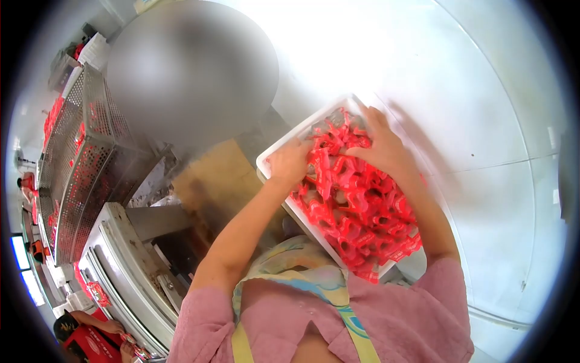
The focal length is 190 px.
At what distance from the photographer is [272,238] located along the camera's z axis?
4.036 feet

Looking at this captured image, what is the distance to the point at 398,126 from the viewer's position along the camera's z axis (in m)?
0.412

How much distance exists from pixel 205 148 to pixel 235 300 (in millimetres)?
1150

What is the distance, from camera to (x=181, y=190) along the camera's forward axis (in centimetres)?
121.5

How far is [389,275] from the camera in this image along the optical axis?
116.7cm

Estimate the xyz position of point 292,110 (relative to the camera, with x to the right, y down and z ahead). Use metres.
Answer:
(0.005, -0.371, 1.005)

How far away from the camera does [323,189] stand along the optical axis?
43.8 centimetres

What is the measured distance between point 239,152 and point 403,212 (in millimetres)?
1004

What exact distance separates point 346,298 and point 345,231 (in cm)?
21.6

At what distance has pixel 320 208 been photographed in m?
0.425

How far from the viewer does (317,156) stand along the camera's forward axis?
414 millimetres

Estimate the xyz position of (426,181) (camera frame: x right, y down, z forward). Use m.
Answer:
(0.380, 0.015, 0.422)

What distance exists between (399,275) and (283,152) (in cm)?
153.2

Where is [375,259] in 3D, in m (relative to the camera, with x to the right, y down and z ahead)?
(0.239, 0.236, 0.455)

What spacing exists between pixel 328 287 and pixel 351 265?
0.209 m

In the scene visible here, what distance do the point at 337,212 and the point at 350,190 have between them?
3.27 inches

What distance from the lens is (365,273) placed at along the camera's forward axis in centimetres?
42.4

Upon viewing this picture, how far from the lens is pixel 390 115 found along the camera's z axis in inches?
16.03
